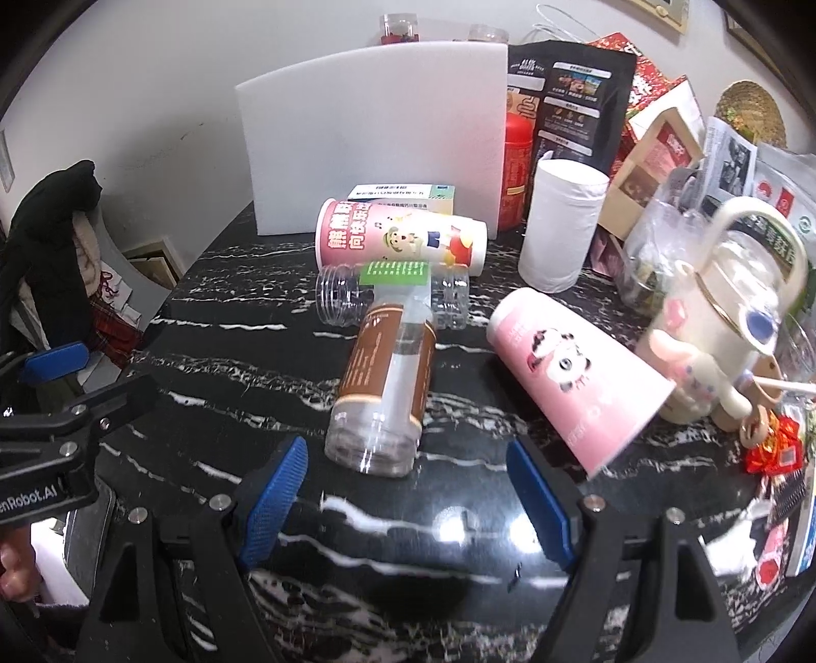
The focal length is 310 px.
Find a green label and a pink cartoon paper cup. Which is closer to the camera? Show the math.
Green label: pixel (394, 273), depth ≈ 25.5 cm
Pink cartoon paper cup: pixel (403, 240), depth ≈ 28.6 cm
Depths: 25.5 < 28.6
Answer: green label
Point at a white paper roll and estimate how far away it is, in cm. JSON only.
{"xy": [561, 225], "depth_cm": 25.4}
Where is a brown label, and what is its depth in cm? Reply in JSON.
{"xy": [367, 359], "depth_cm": 20.2}
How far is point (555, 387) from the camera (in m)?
0.185
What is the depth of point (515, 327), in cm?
21.8
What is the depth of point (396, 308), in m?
0.227
